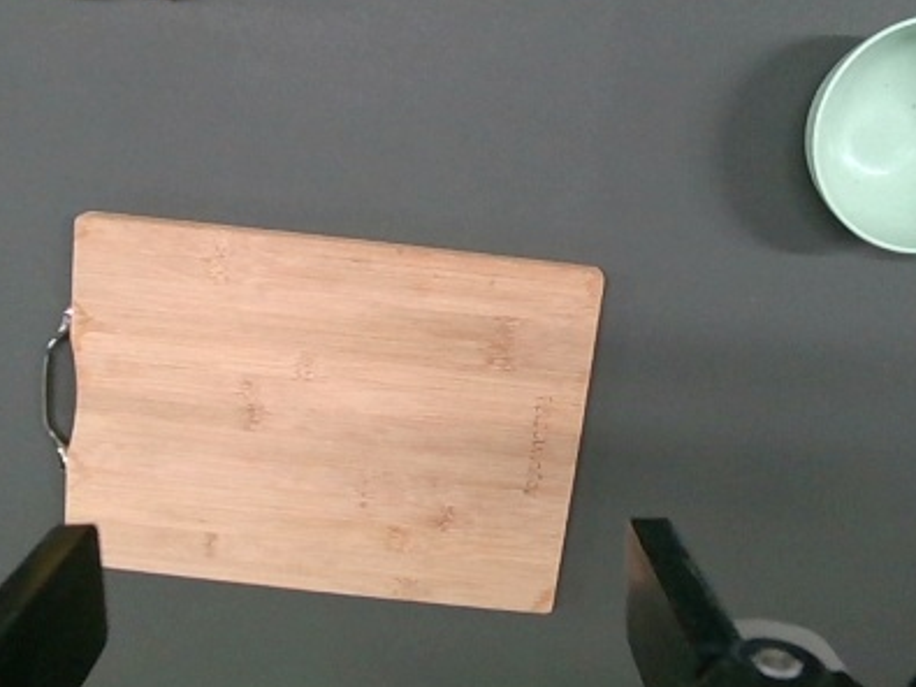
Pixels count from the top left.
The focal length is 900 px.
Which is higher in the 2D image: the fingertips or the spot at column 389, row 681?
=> the fingertips
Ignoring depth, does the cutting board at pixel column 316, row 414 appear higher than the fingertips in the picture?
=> yes
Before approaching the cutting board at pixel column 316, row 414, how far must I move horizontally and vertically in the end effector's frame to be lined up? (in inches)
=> left: 2.4 and down: 3.4
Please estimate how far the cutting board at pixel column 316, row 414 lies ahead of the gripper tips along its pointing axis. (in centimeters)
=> 40.8
